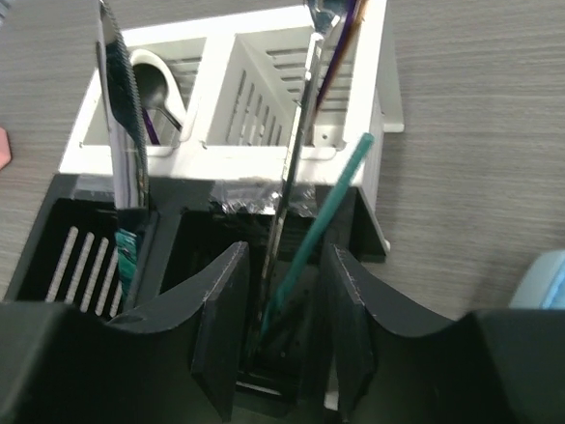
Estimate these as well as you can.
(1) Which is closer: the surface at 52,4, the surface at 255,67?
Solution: The surface at 255,67
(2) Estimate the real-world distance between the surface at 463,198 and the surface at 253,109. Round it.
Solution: 6 inches
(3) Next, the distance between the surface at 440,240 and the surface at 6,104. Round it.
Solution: 23 inches
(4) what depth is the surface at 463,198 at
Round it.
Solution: 11 inches
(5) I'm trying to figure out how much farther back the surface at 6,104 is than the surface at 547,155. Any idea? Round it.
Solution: 10 inches
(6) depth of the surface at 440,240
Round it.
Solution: 10 inches
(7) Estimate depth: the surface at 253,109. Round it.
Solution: 10 inches
